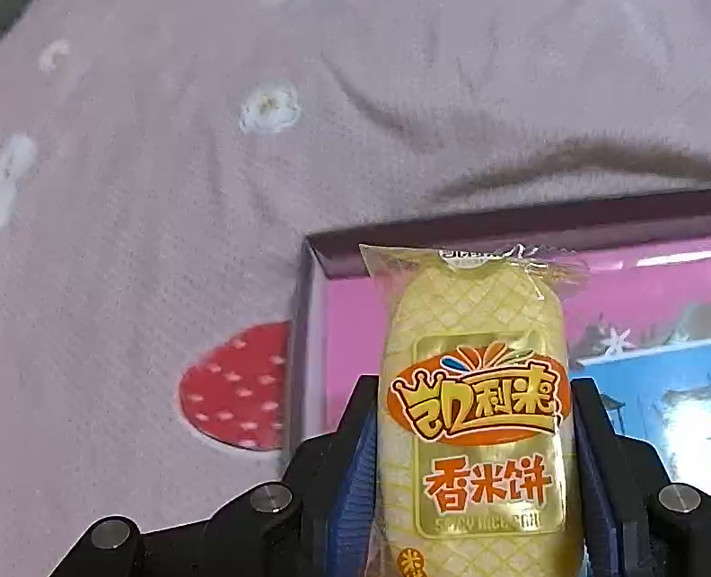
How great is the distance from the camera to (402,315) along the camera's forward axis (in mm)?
119

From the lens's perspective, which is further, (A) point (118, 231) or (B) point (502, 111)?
(A) point (118, 231)

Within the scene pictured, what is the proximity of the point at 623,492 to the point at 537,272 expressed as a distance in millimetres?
55

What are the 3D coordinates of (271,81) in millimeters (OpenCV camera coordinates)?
(-53, -119, 308)

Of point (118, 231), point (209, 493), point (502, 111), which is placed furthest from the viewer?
point (118, 231)

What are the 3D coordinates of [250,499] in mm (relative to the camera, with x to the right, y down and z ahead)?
(-18, 34, 85)

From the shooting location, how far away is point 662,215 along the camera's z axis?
20.1 centimetres

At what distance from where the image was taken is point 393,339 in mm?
118

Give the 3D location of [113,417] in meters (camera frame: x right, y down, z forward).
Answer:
(-0.110, 0.058, 0.228)

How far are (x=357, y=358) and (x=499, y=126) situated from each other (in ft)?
0.42

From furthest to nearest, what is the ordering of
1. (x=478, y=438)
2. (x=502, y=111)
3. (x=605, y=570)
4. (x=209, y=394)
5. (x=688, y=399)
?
(x=502, y=111) > (x=209, y=394) > (x=688, y=399) > (x=478, y=438) > (x=605, y=570)

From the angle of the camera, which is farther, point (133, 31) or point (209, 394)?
point (133, 31)

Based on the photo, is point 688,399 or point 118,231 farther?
point 118,231

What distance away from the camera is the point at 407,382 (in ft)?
0.36

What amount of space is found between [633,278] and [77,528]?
0.26 metres

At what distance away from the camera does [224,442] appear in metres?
0.21

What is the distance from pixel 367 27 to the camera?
0.32 metres

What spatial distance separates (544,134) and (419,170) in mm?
62

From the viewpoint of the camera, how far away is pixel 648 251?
0.680 feet

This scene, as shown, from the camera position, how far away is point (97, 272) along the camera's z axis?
269mm

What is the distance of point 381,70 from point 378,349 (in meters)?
0.16

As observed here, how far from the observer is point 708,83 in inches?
9.39

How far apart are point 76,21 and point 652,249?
498 millimetres
